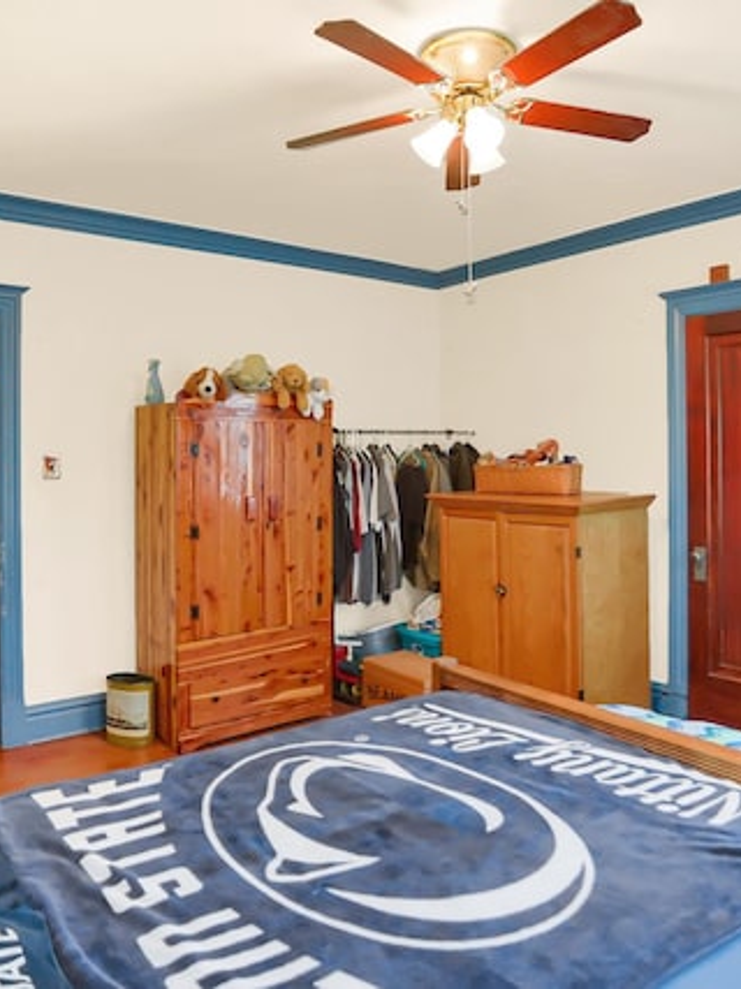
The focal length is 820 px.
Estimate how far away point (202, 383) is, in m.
4.039
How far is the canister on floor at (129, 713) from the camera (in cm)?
403.1
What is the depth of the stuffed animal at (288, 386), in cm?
431.6
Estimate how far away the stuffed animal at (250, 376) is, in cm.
418.8
